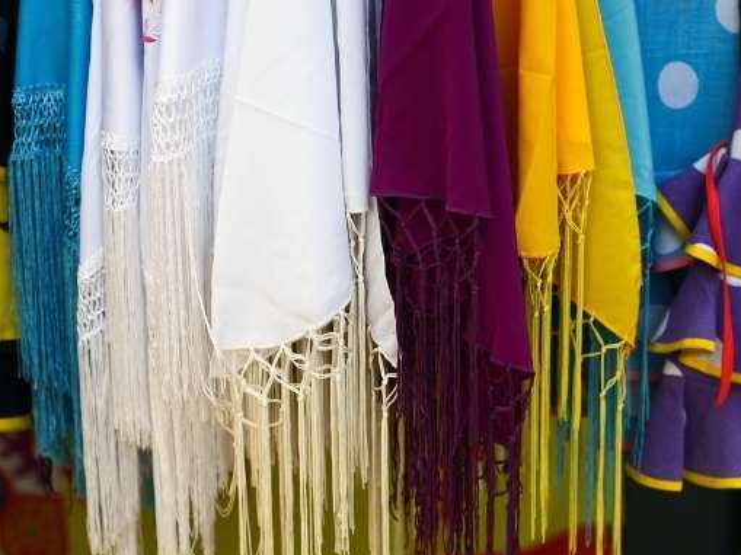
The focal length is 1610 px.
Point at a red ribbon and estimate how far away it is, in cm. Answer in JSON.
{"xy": [727, 276], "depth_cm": 129.3}
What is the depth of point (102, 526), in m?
1.25
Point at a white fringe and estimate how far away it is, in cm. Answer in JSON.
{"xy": [182, 318], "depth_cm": 117.0}
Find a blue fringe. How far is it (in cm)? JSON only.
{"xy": [44, 264], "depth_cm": 121.6}
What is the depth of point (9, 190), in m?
1.20
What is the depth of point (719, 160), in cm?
130.1
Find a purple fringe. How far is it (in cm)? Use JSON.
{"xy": [453, 408], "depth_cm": 119.4}
